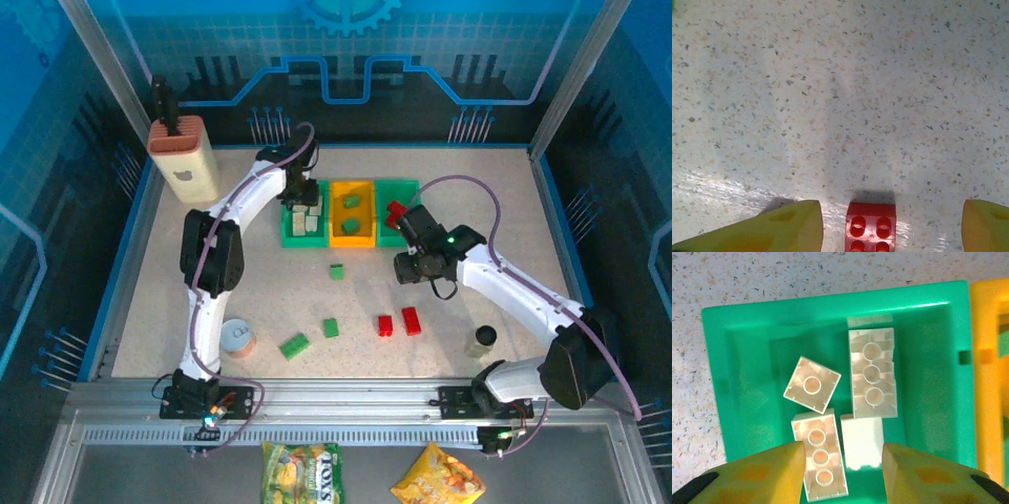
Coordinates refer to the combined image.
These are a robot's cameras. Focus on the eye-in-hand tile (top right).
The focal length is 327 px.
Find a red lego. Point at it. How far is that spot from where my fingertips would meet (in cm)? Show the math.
Where the fingertips would meet: pixel (892, 216), depth ≈ 9.3 cm
Red lego: pixel (872, 247), depth ≈ 20.3 cm
Ahead = object depth − fingertip depth = 20.3 − 9.3 = 11.0 cm
Right of the fingertips ≈ -1.1 cm
Down from the fingertips ≈ 6.1 cm
Straight-line distance = √(ahead² + right² + down²) = √(11.0² + (-1.1)² + 6.1²) = 12.6 cm
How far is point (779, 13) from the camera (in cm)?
21.2
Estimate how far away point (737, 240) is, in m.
0.070
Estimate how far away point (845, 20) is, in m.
0.212
